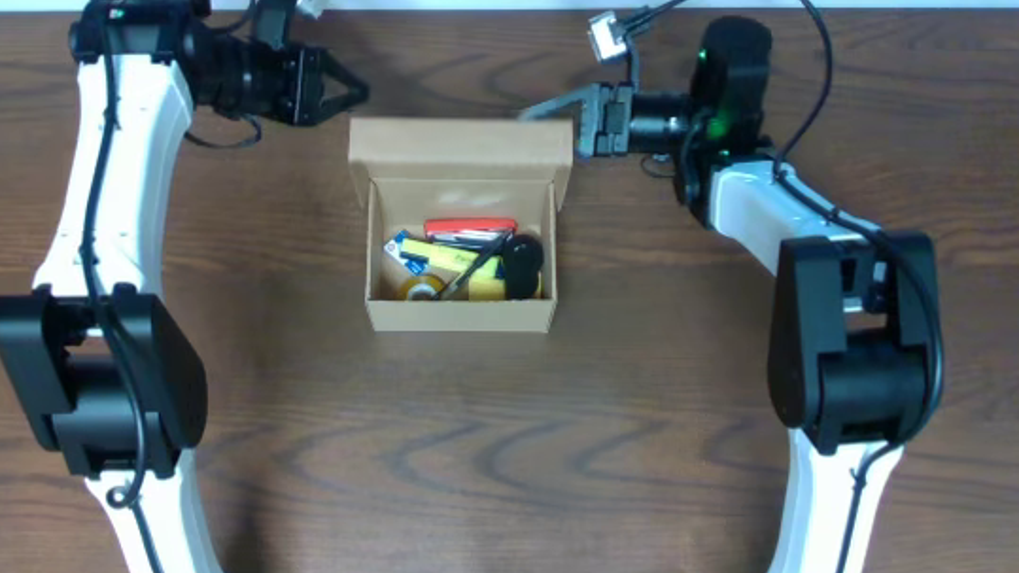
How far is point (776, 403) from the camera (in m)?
0.602
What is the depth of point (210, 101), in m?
0.690
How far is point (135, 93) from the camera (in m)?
0.558
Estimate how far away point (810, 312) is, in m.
0.549
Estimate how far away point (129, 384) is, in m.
0.508
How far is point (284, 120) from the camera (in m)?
0.724
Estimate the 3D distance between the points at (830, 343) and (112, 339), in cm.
43.6
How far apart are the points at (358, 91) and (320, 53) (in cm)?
8.4
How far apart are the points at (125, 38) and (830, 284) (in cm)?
49.0
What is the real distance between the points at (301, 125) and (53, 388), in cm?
31.0
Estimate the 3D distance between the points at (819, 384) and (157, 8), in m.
0.508
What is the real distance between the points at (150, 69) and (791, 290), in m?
0.443
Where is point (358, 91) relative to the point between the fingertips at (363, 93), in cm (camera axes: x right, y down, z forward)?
-0.4, 0.2, -1.3
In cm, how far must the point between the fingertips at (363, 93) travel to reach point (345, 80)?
3.3
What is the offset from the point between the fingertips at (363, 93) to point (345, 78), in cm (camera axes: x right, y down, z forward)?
-1.3, -0.5, -3.1
